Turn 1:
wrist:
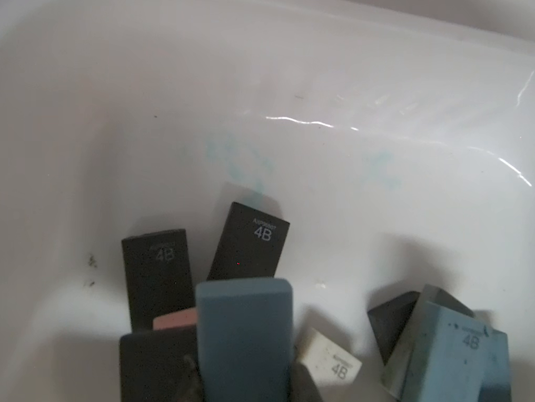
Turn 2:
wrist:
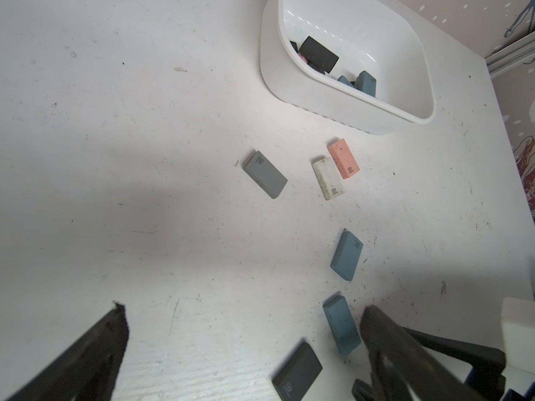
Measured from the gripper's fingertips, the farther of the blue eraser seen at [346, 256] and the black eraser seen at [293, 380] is the blue eraser.
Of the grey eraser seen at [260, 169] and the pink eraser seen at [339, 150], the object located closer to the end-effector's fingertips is the grey eraser.
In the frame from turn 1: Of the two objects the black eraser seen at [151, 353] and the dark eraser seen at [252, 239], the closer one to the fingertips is the black eraser.
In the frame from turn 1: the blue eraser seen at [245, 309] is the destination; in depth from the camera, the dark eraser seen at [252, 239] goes closer
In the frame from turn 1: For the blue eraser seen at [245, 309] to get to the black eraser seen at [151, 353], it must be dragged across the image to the left.
